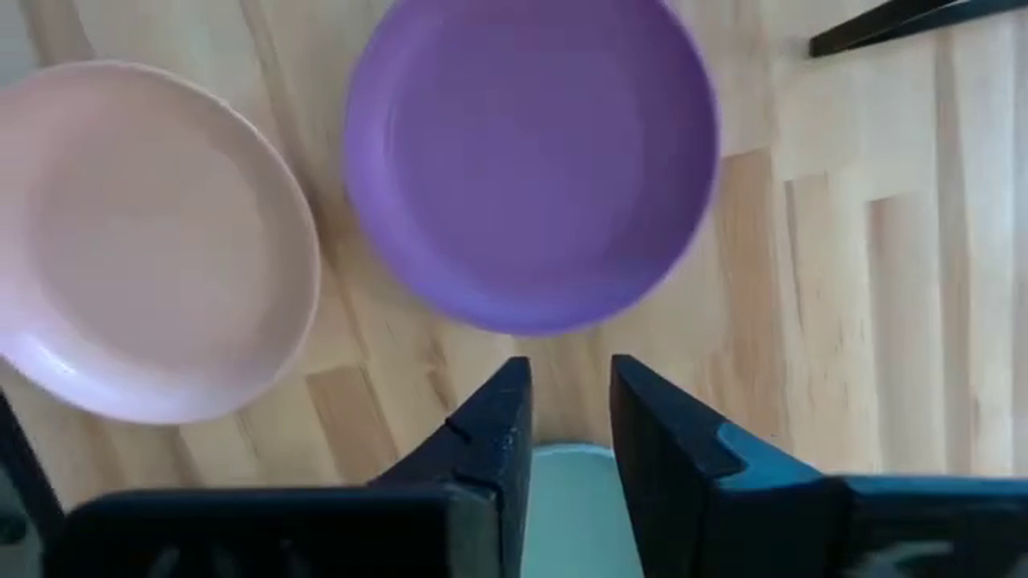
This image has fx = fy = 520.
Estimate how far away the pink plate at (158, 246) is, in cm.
28.7
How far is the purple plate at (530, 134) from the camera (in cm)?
27.6
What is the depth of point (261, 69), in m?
0.28
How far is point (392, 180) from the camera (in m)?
0.29
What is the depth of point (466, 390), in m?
0.33
